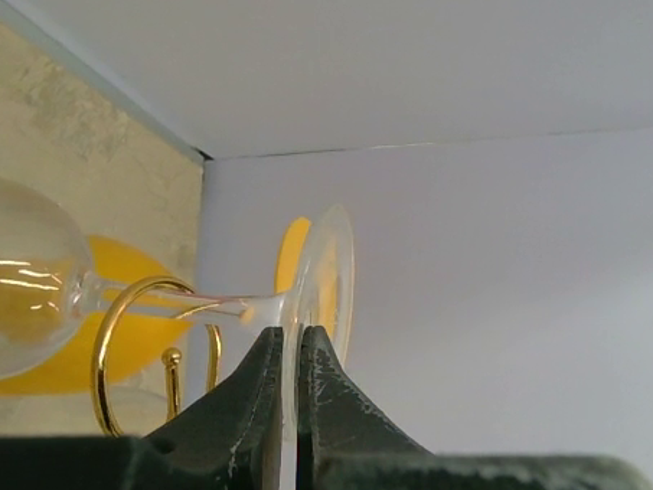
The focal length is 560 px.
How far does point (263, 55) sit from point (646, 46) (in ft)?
1.33

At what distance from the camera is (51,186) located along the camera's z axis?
55.9cm

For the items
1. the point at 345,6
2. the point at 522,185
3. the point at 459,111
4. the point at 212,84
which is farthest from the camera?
the point at 522,185

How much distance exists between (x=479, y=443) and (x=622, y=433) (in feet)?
0.58

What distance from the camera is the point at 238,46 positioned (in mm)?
602

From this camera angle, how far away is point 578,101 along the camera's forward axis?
0.70m

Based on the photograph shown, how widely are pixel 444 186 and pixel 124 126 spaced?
0.45 meters

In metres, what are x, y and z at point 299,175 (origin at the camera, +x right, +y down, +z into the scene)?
(-0.043, -0.110, 0.884)

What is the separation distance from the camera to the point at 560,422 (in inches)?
28.37

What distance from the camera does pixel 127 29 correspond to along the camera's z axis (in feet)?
1.89

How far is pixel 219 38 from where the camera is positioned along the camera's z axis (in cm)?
58.8

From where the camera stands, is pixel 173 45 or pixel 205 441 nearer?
pixel 205 441

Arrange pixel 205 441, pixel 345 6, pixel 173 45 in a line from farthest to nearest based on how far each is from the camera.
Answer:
1. pixel 173 45
2. pixel 345 6
3. pixel 205 441

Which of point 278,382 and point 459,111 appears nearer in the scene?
point 278,382

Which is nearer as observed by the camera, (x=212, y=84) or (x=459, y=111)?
(x=212, y=84)

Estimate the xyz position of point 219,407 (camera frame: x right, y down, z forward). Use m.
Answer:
(-0.017, 0.026, 0.089)

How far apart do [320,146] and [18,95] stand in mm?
444

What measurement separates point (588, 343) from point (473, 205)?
24.0 cm

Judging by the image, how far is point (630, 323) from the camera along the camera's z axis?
721 millimetres

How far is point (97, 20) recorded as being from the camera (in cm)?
56.1

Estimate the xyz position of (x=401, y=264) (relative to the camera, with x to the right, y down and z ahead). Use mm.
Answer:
(108, 28, 813)

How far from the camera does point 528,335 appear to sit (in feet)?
2.46

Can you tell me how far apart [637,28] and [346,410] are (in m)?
0.60
